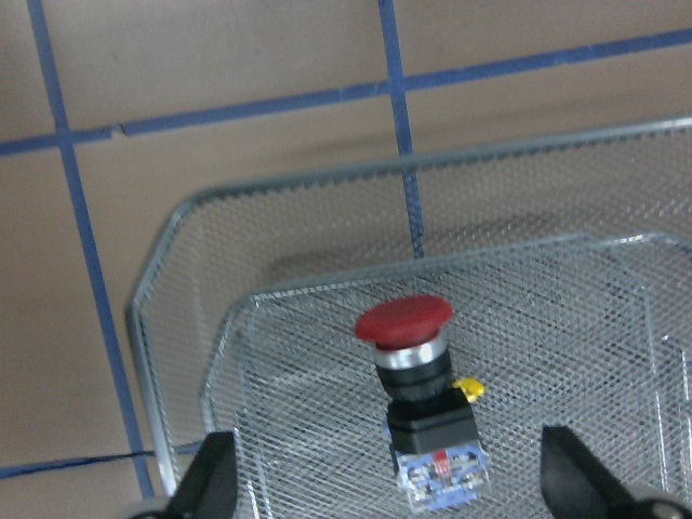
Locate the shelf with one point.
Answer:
(174, 325)

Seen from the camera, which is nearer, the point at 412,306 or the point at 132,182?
the point at 412,306

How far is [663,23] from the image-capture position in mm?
346

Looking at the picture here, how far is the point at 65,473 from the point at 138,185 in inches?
9.30

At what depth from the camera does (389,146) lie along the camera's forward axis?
359mm

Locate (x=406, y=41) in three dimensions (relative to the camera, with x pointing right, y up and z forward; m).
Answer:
(0.040, 0.152, 0.349)

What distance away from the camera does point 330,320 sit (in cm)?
36.0

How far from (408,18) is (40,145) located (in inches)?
10.90

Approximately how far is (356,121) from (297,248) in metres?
0.10

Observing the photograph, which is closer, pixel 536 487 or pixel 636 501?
pixel 636 501

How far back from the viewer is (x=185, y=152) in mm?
361

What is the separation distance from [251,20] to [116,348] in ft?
0.85

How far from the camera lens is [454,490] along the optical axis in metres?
0.29

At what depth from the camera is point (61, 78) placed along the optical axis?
35.5 cm

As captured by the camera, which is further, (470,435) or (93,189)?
(93,189)

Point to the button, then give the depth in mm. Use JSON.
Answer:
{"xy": [416, 390], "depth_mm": 283}

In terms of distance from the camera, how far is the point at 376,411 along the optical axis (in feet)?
1.18

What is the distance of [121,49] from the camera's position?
0.35 metres

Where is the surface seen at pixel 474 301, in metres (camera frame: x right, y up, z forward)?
(0.089, -0.029, 0.356)
